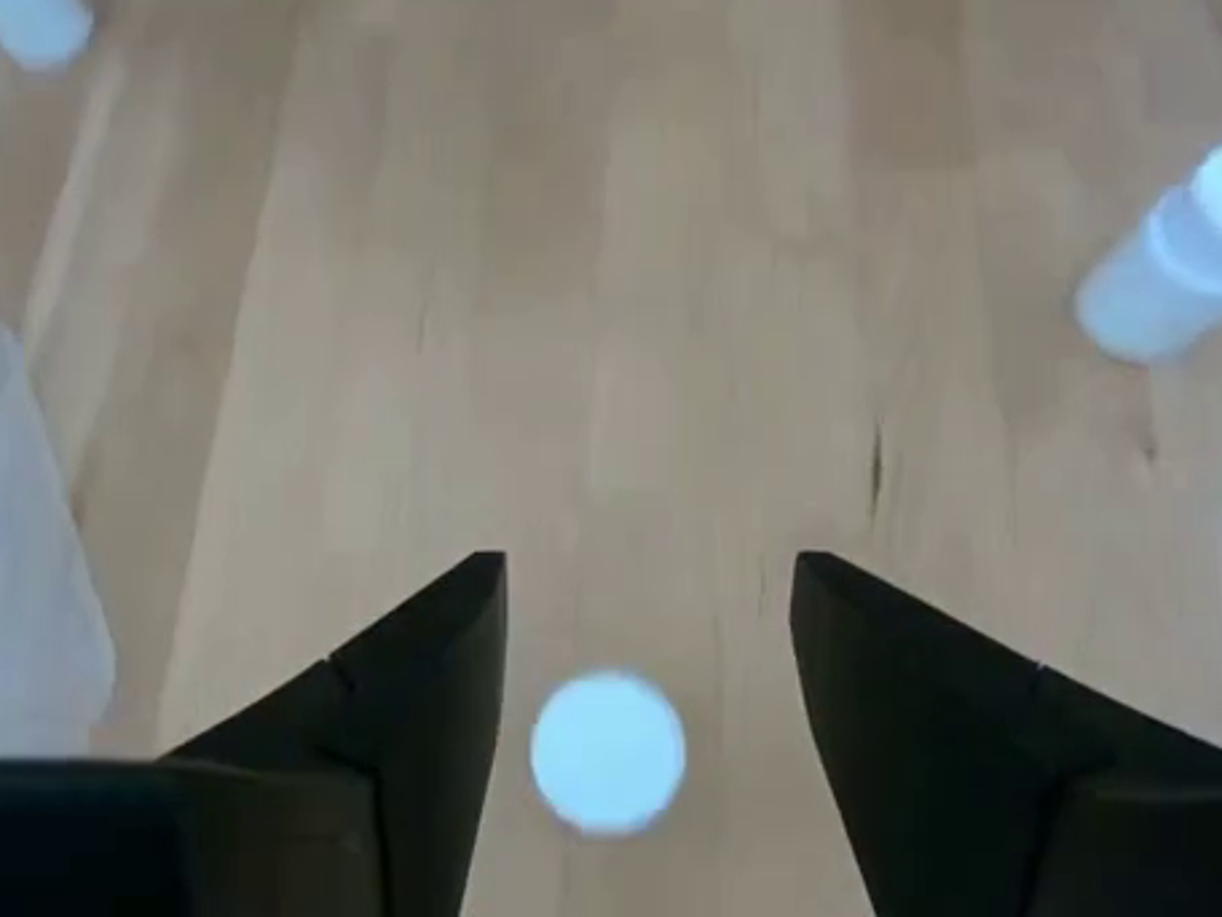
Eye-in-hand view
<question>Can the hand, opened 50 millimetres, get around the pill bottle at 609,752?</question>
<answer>yep</answer>
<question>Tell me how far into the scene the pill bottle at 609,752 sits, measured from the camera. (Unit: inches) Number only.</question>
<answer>8.0</answer>
